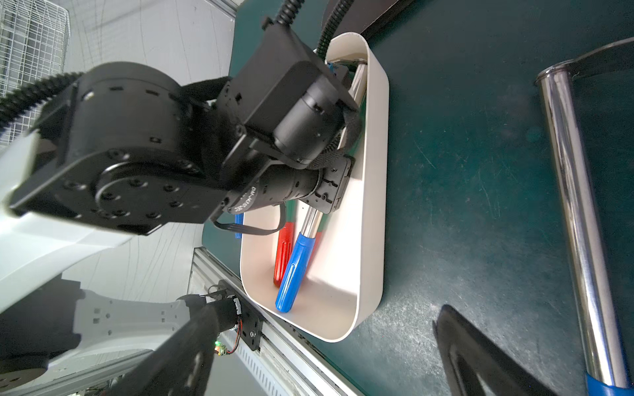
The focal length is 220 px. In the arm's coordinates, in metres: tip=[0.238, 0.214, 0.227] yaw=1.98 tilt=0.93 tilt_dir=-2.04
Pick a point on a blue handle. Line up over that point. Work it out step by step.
Blue handle: pixel (294, 271)
Going straight down, the gripper lands at: (446, 271)
Error right in the picture ≈ -0.197 m
Error up in the picture ≈ -0.012 m
Picture right, in the arm's axes = (cos(yaw), sin(yaw)) = (cos(1.98), sin(1.98)) = (-0.398, 0.917)
Picture up, in the arm's axes = (-sin(yaw), cos(yaw)) = (-0.917, -0.398)
Move = error right × picture right + error up × picture up = -0.197 × (-0.398, 0.917) + (-0.012) × (-0.917, -0.398) = (0.089, -0.176) m
Target = tip + move = (0.238, 0.214) + (0.089, -0.176) = (0.327, 0.038) m
Length of the move = √(0.089² + (-0.176)²) = 0.197 m
Already lined up (within 0.02 m)? 0.197 ≥ 0.02, so no
